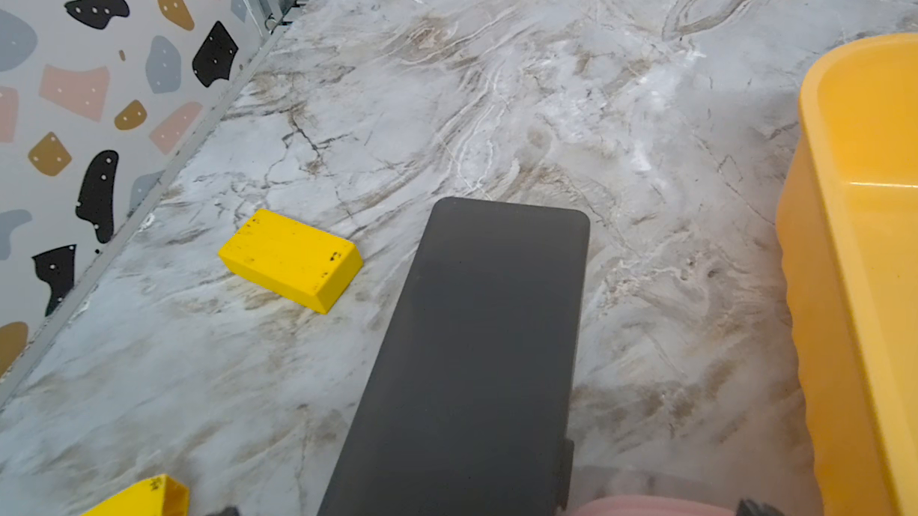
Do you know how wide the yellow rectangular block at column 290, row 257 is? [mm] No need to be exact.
About 32 mm across.

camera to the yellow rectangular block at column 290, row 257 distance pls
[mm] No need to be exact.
Close to 226 mm.

